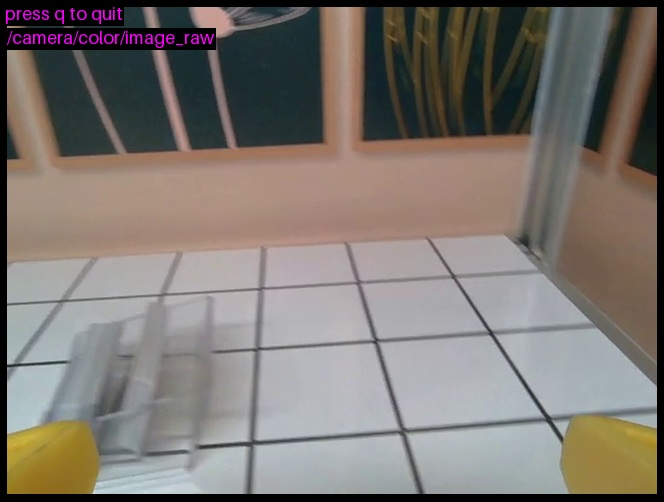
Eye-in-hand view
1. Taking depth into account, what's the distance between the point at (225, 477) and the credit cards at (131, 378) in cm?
8 cm
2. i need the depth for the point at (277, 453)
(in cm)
30 cm
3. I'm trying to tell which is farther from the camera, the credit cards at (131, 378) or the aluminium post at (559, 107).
the aluminium post
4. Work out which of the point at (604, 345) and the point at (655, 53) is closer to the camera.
the point at (604, 345)
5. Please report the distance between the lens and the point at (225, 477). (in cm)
28 cm
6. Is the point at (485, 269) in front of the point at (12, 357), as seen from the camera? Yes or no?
no
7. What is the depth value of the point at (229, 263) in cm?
54 cm
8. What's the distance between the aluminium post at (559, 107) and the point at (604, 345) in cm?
29 cm
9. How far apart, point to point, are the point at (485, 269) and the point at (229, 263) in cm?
28 cm
